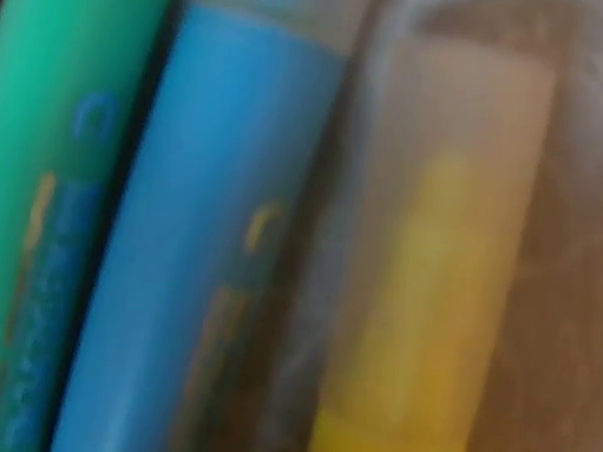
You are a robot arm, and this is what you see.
1. If the translucent pen cap located at (x=459, y=136) were pushed to the right in the image, would it end up nearer the photo's centre?
no
2. In normalised coordinates running from -1 at the left edge to +1 at the right edge, is the translucent pen cap located at (x=459, y=136)'s horizontal coordinate negative or positive?
positive
